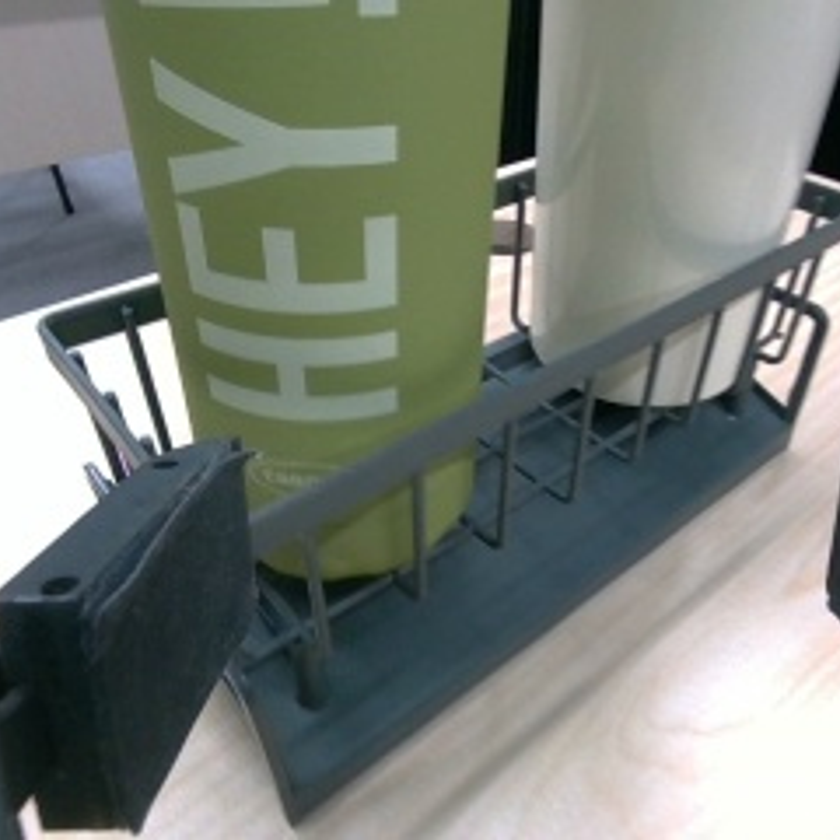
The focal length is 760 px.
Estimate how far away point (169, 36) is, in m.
0.114
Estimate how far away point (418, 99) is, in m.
0.122
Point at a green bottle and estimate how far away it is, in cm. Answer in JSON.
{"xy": [309, 106], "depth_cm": 11.7}
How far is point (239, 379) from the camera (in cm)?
14.8
